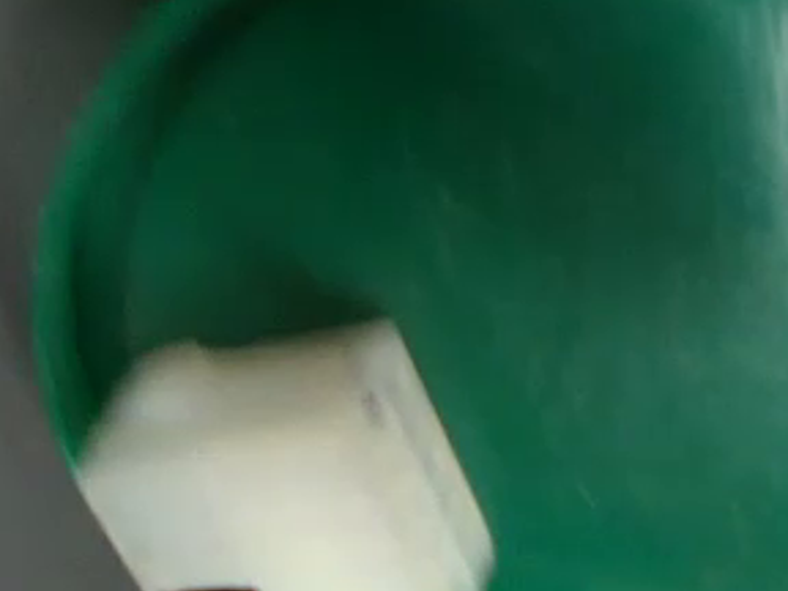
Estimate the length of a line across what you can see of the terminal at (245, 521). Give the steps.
Real span ≈ 2.9 cm
Opposite edges: (109, 539), (470, 494)
Apparent span = √((470 - 109)² + (539 - 494)²) = 364 px
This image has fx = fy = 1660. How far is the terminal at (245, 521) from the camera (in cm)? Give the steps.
Distance from the camera = focal length × real span / apparent span = 1660 × 2.9 / 364 = 13.2 cm
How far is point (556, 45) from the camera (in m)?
0.12
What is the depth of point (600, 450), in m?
0.14
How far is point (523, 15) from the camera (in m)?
0.12
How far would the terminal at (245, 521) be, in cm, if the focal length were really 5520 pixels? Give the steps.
Distance from the camera = focal length × real span / apparent span = 5520 × 2.9 / 364 = 44.0 cm
